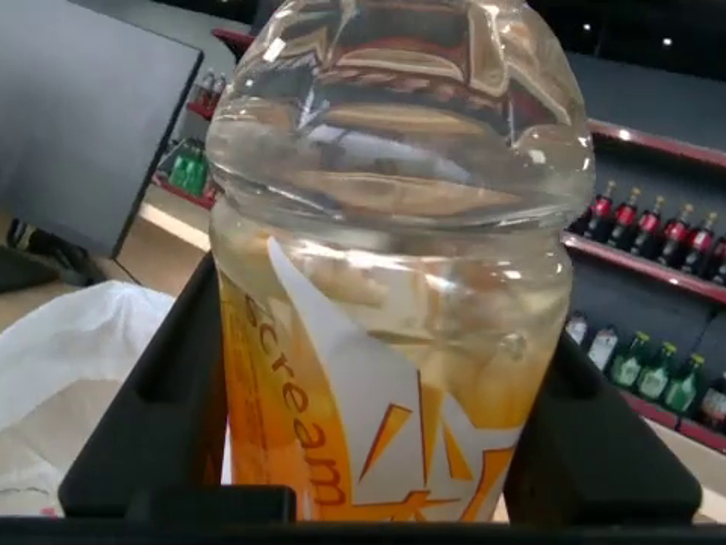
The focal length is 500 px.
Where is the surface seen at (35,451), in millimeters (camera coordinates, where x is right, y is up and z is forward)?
(-270, -148, 383)

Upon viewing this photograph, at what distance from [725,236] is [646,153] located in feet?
1.33

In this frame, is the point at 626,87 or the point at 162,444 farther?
the point at 626,87

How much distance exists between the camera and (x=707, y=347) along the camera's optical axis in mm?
1756

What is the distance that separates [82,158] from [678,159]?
1.91 m

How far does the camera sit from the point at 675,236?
1623 millimetres

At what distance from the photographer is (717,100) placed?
1952mm

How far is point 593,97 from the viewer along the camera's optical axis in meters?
2.12

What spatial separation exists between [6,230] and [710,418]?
1.87 metres

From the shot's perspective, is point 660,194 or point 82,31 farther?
point 660,194

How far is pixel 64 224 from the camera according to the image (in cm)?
59.6

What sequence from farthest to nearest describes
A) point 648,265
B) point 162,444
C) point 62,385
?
1. point 648,265
2. point 62,385
3. point 162,444

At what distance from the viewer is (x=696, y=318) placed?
1.76m

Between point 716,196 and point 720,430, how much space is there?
0.74 m

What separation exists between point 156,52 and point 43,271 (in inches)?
14.34

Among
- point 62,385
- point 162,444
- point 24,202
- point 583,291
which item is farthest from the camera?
point 583,291

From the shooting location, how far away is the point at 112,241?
0.59 m

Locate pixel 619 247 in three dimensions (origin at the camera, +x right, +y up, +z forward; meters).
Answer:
(0.818, 0.081, 1.689)

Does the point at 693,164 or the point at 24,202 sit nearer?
the point at 24,202

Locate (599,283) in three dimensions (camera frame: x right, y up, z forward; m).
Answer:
(0.844, -0.041, 1.883)

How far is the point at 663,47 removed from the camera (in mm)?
2021

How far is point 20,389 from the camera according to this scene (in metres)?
0.38

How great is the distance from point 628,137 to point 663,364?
78.4 centimetres
